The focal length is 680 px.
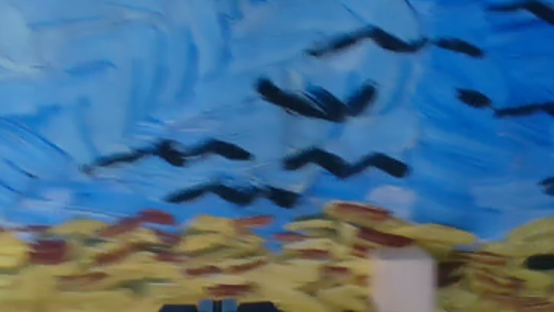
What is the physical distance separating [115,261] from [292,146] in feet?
0.385

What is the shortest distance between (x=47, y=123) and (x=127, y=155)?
0.048 m

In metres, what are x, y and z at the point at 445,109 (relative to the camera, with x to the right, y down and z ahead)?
(0.092, -0.025, 0.379)

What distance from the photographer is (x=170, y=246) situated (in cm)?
37.9

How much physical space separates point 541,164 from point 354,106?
0.105 metres

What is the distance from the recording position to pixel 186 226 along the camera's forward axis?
37.8 cm

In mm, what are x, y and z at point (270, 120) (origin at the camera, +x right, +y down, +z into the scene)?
(-4, -20, 376)

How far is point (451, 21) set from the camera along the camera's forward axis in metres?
0.376

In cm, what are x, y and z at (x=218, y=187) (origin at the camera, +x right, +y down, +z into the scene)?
(-3.2, 1.7, 37.8)

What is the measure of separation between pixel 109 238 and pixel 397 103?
175 mm

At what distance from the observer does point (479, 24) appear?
37.7 cm

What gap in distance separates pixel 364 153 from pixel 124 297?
0.155m

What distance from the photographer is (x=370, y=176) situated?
0.380 m

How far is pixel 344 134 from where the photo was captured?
0.378m

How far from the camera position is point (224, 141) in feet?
1.234

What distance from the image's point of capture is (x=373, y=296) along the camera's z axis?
15.12 inches

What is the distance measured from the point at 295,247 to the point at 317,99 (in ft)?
0.271

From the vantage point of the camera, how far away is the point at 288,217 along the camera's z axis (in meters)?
0.380
